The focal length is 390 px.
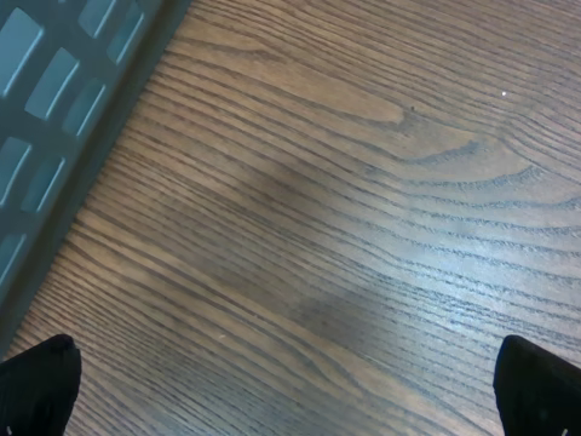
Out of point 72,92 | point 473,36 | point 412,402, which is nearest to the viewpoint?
point 72,92

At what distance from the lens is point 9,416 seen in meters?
0.068

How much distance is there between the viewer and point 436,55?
212mm

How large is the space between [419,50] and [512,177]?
0.273 feet

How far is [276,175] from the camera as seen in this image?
0.210m

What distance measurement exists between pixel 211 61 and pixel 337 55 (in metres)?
0.071

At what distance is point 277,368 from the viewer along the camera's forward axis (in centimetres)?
19.7

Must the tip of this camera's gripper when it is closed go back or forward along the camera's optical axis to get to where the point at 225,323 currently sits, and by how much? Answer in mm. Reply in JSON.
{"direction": "forward", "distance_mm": 107}

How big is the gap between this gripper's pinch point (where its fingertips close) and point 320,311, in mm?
106

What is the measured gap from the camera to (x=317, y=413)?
192mm

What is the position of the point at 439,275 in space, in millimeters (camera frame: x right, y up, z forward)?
(74, -29, 196)

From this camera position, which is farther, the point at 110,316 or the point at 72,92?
the point at 110,316

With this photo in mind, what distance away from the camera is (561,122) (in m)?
0.201

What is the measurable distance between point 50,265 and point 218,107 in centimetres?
12.7

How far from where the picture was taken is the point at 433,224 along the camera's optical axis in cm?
20.0

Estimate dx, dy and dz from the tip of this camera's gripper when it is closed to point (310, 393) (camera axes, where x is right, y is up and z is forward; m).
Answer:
(0.012, -0.052, 0.099)

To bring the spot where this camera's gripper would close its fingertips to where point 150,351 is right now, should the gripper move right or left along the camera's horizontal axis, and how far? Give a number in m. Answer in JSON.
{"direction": "left", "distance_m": 0.071}

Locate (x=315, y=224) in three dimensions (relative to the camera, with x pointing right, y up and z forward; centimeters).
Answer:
(1.3, -0.4, 20.5)

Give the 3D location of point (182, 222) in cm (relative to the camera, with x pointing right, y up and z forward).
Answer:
(-5.9, -0.2, 21.1)

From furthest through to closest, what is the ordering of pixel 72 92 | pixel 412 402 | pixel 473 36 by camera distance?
pixel 473 36
pixel 412 402
pixel 72 92

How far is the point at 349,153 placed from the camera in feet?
0.685

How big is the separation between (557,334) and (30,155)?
0.245 metres

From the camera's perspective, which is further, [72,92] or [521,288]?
[521,288]

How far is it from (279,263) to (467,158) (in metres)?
0.111

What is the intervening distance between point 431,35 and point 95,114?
0.177m

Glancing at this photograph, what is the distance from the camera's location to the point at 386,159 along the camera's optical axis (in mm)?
207

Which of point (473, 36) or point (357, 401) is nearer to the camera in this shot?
point (357, 401)
